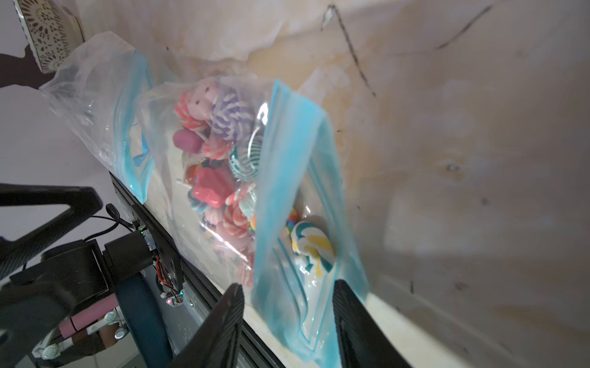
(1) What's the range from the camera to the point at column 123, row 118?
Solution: Roughly 18.1 centimetres.
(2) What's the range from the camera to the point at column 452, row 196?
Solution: Roughly 6.8 centimetres.
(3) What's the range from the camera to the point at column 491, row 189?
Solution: Roughly 6.1 centimetres.
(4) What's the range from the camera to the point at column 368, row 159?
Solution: Roughly 8.3 centimetres.
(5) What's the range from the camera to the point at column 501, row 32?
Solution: Roughly 5.1 centimetres.
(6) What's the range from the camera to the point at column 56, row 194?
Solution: Roughly 12.9 centimetres.
